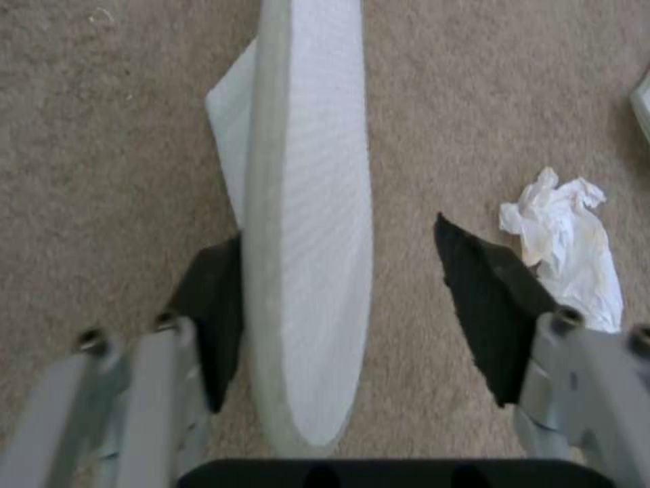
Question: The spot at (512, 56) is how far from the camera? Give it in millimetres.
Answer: 300 millimetres

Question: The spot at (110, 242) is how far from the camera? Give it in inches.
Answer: 6 inches

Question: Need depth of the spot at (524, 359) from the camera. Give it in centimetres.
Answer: 9 centimetres

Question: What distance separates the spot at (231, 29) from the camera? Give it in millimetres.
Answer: 190 millimetres

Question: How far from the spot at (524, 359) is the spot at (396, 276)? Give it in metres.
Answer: 0.12 metres

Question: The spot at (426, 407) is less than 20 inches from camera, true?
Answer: yep

